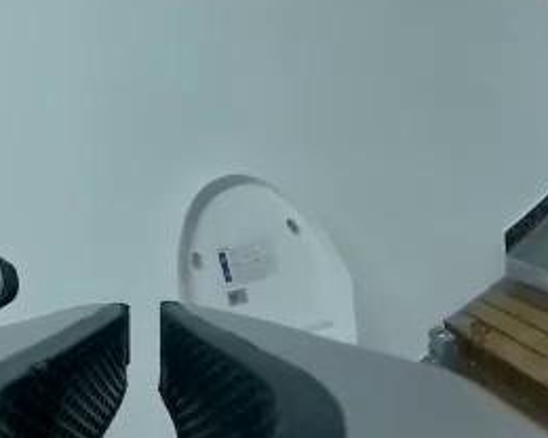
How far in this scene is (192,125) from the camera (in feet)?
2.73

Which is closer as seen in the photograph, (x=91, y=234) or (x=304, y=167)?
(x=91, y=234)

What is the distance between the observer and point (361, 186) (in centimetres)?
102.3

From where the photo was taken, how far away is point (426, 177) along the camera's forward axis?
109.7cm

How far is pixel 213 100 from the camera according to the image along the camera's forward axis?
0.84 m

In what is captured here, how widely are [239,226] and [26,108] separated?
2.294 ft

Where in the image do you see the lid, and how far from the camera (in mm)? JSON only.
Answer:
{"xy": [266, 260], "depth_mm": 883}

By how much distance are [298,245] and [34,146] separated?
30.91 inches

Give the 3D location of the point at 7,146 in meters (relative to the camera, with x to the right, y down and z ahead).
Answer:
(-0.744, -0.184, 0.675)

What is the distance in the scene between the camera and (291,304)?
89.8 cm

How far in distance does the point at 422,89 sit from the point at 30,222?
4.250ft

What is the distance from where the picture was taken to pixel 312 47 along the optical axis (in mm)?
896

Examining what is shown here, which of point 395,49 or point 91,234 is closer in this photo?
point 91,234

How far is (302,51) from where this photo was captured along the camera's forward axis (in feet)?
2.91

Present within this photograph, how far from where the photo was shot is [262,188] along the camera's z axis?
0.88m

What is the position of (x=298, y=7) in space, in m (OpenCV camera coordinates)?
(0.115, -0.610, 0.860)

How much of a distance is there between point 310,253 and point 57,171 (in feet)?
2.40
